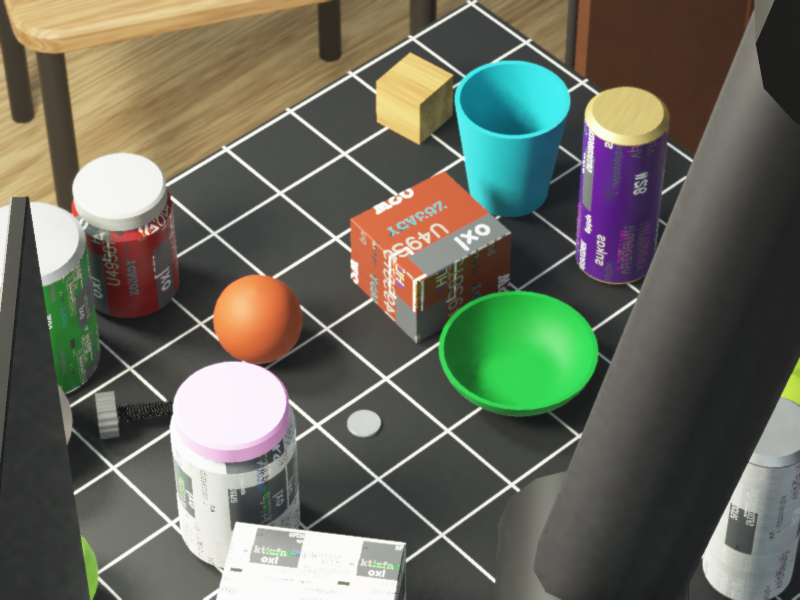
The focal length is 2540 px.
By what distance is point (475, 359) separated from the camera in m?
1.624

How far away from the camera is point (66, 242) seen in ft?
5.083

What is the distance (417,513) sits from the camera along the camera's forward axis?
1545 millimetres

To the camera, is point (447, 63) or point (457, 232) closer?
point (457, 232)

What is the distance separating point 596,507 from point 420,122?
1.763 feet

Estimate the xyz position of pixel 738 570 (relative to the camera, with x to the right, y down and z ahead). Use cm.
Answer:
(19.7, 15.7, 147.5)

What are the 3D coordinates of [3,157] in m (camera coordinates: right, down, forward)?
(-0.465, -0.167, 2.977)

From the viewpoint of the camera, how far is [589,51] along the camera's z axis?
2.457m

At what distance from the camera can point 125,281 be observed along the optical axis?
5.325 feet

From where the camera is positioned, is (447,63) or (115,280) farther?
(447,63)

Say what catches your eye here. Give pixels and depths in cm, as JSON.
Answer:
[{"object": "block", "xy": [414, 98], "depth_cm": 174.3}, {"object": "cup", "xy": [511, 110], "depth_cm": 172.3}]

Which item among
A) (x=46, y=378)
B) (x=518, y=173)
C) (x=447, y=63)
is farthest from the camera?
(x=447, y=63)

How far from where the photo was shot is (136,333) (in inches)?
64.83

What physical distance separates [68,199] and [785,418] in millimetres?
1311

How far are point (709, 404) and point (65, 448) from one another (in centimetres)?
30.3

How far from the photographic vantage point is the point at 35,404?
1085 millimetres

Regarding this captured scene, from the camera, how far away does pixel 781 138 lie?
3.511 ft

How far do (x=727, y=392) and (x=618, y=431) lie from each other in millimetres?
72
